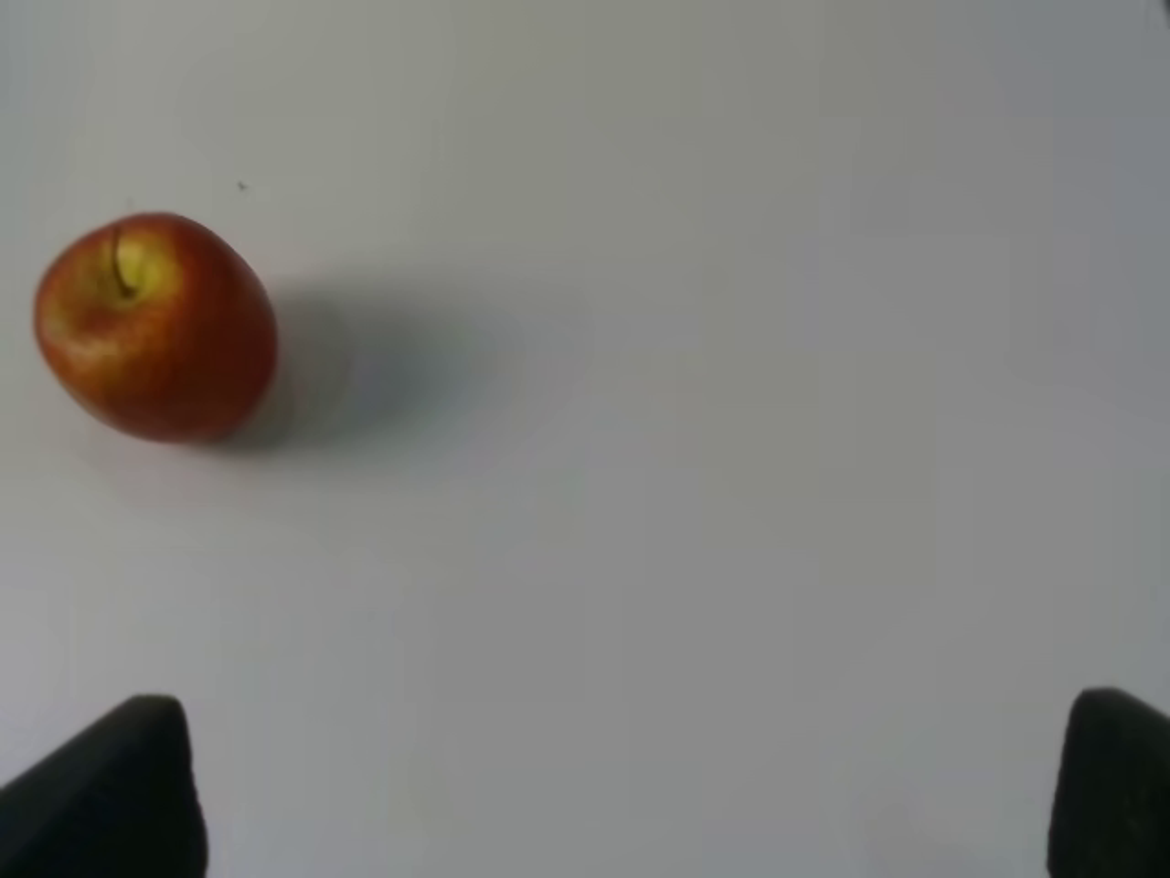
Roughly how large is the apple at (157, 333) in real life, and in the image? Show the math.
True span ≈ 7.5 cm
Edge pixels: (84, 407), (236, 255)
Span in pixels = √((236 − 84)² + (407 − 255)²) = 215 px
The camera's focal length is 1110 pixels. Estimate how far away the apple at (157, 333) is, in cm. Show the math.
Depth = focal length × true span / span in pixels = 1110 × 7.5 / 215 = 38.7 cm
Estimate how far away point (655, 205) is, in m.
0.480
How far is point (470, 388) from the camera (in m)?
0.450
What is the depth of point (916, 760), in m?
0.395
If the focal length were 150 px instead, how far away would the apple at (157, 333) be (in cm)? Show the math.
Depth = focal length × true span / span in pixels = 150 × 7.5 / 215 = 5.2 cm
